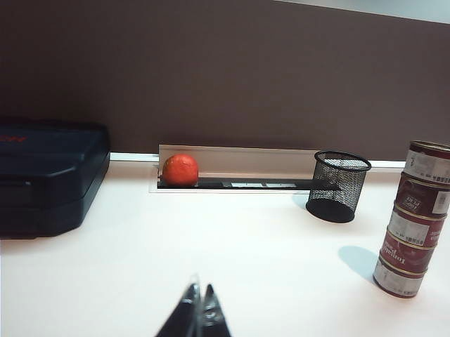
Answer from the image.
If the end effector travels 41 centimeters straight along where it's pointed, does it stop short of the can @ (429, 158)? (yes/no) no
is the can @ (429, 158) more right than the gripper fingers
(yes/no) yes
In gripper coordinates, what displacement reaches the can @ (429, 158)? right by 21.0 centimeters, down by 7.0 centimeters, forward by 23.1 centimeters
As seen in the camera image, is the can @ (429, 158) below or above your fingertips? above
